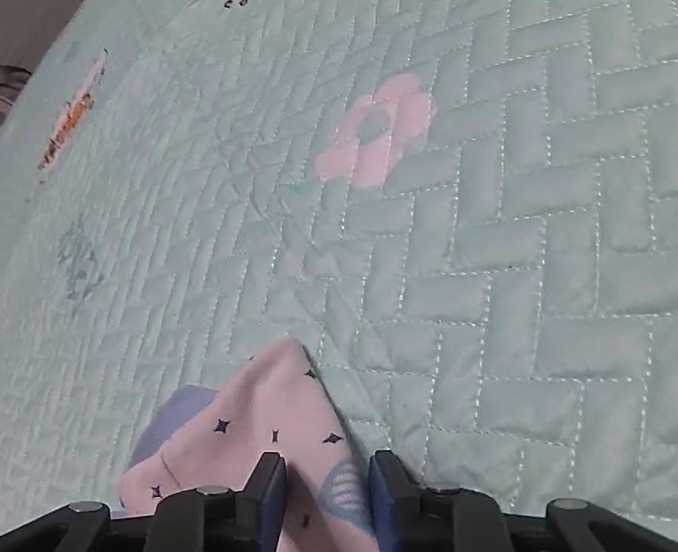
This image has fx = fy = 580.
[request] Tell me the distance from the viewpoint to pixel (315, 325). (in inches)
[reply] 8 in.
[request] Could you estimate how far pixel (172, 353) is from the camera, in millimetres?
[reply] 246 mm.
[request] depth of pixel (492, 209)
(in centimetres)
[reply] 16 cm.
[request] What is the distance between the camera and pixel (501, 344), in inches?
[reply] 6 in.
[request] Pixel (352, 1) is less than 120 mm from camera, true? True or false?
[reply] False.
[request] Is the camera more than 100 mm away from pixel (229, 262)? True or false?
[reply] True.
